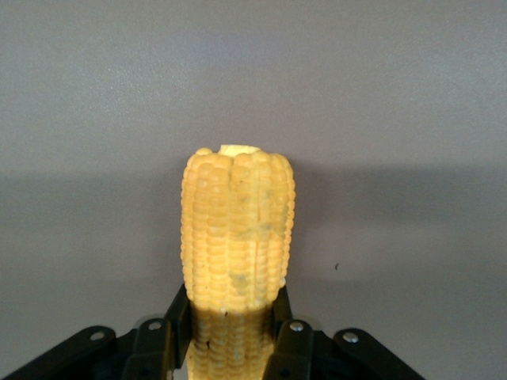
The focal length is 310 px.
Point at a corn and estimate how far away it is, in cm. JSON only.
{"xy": [238, 194], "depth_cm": 11.8}
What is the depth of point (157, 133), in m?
0.158
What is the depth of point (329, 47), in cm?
14.6
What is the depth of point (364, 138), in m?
0.153
